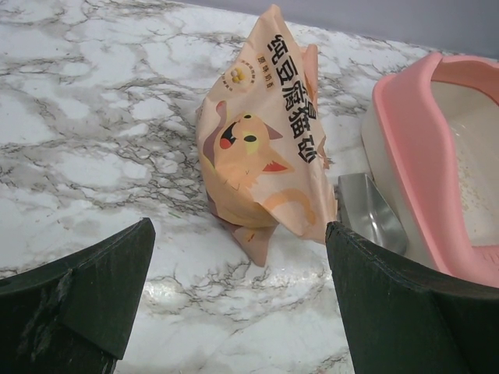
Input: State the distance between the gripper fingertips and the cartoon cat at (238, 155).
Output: 7.6 inches.
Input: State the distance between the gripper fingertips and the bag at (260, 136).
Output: 7.8 inches.
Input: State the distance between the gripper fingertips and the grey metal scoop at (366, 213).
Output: 14.2 inches.
